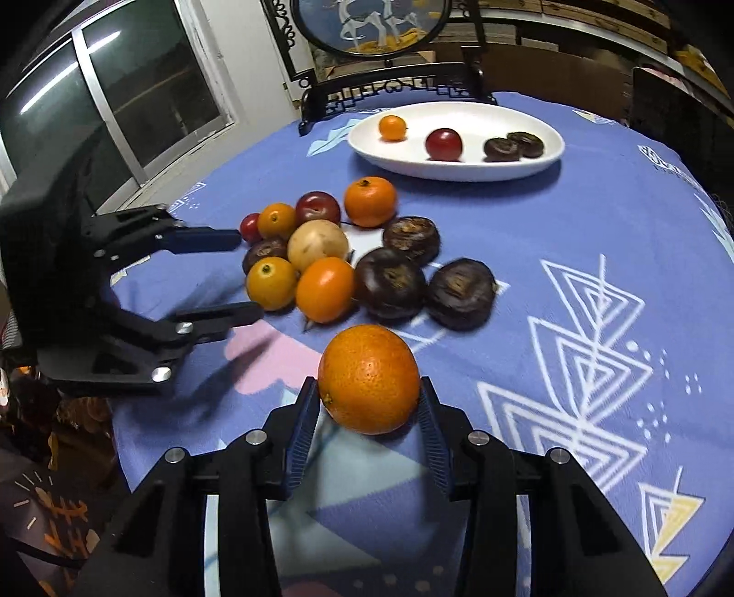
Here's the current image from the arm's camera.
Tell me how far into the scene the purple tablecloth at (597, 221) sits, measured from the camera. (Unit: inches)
6.9 inches
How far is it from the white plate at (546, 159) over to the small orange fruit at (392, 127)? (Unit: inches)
7.4 inches
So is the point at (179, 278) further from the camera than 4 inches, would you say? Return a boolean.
true
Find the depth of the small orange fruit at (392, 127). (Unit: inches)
11.5 inches
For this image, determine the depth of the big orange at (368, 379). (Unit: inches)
3.9 inches
